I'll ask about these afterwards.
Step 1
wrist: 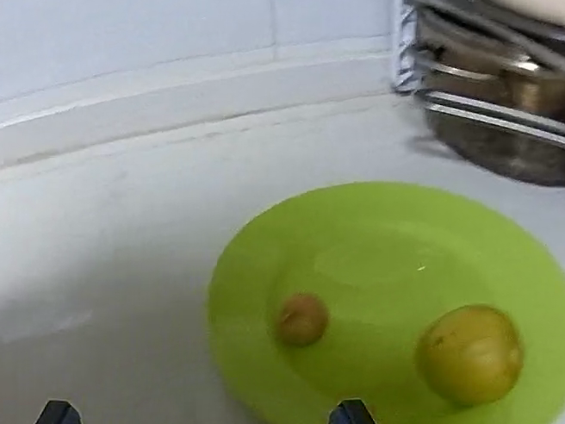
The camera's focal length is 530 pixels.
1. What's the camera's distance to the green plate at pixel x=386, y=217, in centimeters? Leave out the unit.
34.6
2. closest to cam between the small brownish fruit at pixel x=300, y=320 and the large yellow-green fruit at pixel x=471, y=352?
large yellow-green fruit
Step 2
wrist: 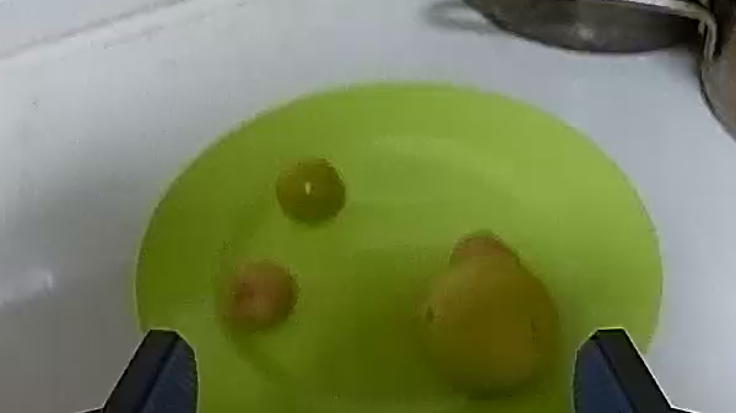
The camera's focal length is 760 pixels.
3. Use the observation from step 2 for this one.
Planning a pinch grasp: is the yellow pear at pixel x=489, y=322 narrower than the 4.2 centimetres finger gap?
No
